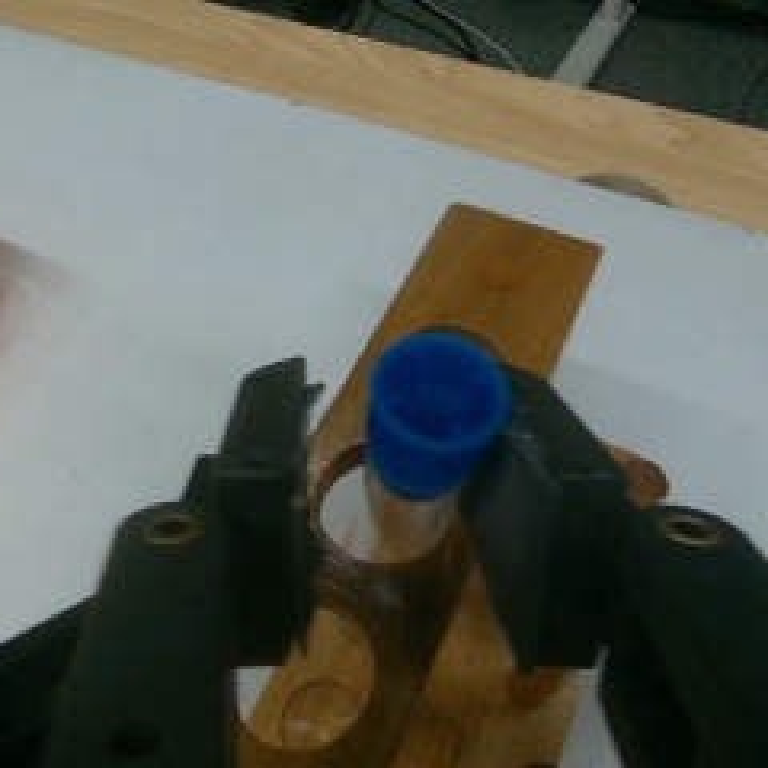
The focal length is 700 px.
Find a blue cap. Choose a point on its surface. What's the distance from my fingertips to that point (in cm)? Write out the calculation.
Where the fingertips would meet: at (373, 423), depth ≈ 11.2 cm
Blue cap: at (440, 411), depth ≈ 7.6 cm
Forward = object depth - fingertip depth = 7.6 - 11.2 = -3.6 cm
Right of the fingertips ≈ 0.4 cm
Down from the fingertips ≈ -0.3 cm
Total distance = √(forward² + right² + down²) = √((-3.6)² + 0.4² + (-0.3)²) = 3.6 cm
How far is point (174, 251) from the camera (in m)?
0.276
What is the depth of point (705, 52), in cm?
141.6
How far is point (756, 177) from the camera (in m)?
0.312
